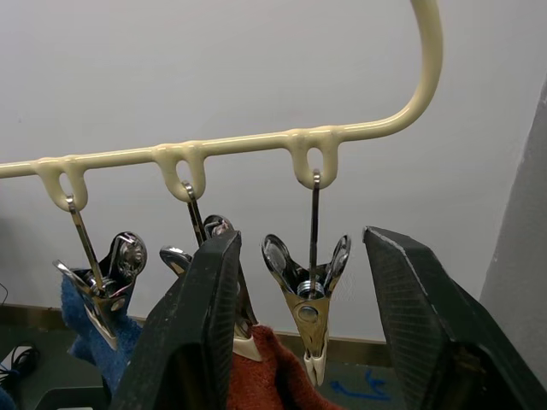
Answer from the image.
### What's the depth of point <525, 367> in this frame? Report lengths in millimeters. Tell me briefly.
The distance from the camera to point <525, 367> is 57 millimeters.

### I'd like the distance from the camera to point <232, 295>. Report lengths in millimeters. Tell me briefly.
Along the camera's viewing axis, point <232, 295> is 83 millimeters out.

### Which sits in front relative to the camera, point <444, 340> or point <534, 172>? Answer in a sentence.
In this photo, of point <444, 340> and point <534, 172>, the one closer to the camera is point <444, 340>.

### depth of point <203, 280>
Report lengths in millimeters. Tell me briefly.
The distance from the camera to point <203, 280> is 73 millimeters.

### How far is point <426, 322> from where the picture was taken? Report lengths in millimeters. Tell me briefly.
In camera coordinates, point <426, 322> has a depth of 66 millimeters.

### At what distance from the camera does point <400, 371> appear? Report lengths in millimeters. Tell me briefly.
In camera coordinates, point <400, 371> has a depth of 78 millimeters.

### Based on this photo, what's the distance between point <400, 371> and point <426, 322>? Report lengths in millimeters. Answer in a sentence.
A string stretched from point <400, 371> to point <426, 322> would measure 20 millimeters.

